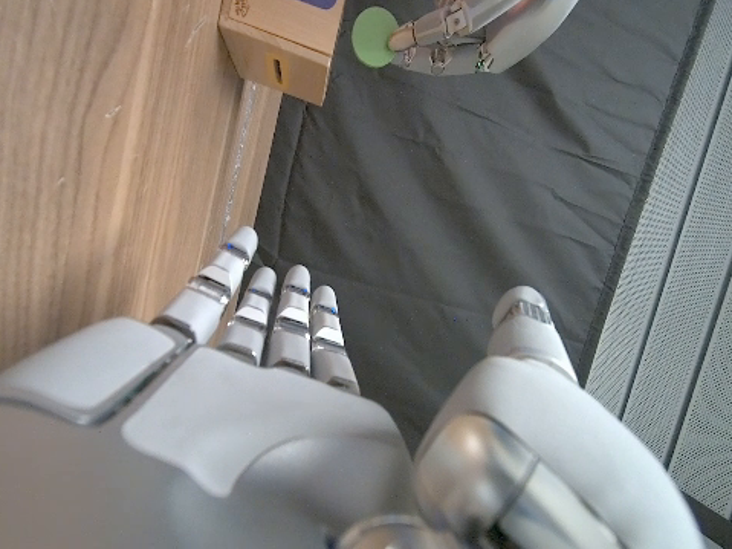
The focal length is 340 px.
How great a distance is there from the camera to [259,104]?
0.454m

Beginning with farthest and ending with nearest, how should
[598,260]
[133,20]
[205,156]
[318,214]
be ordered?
[598,260], [318,214], [205,156], [133,20]

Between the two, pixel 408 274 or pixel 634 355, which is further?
pixel 634 355

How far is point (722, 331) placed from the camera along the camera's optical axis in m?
1.280

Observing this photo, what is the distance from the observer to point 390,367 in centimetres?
76.3

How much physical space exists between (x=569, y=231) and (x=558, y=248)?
41 millimetres

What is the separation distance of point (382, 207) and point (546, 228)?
1.228 ft

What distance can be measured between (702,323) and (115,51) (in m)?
1.770

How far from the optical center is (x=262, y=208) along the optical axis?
0.665m

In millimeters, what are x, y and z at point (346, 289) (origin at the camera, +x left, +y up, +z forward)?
(46, -31, 724)

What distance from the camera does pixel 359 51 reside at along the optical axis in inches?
12.58

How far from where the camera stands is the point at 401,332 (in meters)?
0.759

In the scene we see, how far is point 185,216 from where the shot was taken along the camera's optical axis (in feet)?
0.894

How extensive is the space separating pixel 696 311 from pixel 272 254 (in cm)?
153.9

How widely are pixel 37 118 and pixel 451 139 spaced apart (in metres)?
0.729

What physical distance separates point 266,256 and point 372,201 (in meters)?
0.243

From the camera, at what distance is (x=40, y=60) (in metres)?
0.106

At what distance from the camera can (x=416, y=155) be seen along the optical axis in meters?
0.731

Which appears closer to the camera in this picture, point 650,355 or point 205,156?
point 205,156

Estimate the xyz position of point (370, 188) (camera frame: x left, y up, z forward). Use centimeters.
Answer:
(-0.6, 16.4, 71.7)

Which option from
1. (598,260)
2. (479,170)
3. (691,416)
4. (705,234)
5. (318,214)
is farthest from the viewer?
(705,234)

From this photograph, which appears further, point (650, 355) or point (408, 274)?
point (650, 355)

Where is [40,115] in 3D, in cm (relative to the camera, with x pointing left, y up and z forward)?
(11.5, 5.2, 11.0)
